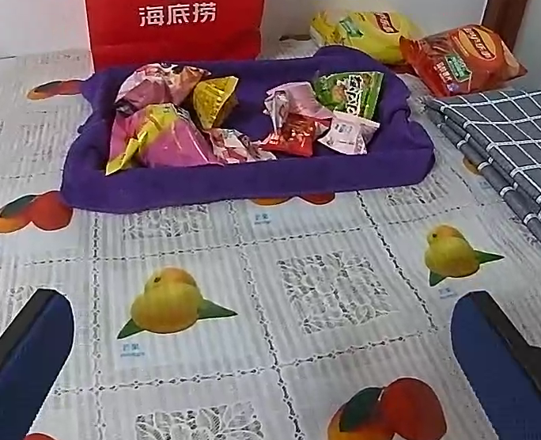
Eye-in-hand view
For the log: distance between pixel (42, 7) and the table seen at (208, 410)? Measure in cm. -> The distance is about 59.5 centimeters.
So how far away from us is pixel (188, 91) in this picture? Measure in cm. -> Roughly 50.7 centimeters from the viewpoint.
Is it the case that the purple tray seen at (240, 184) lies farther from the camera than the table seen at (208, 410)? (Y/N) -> Y.
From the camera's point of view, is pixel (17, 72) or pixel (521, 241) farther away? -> Pixel (17, 72).
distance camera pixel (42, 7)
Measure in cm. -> Its depth is about 59.7 centimeters.
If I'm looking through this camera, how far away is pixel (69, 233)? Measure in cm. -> About 39.9 centimeters from the camera.
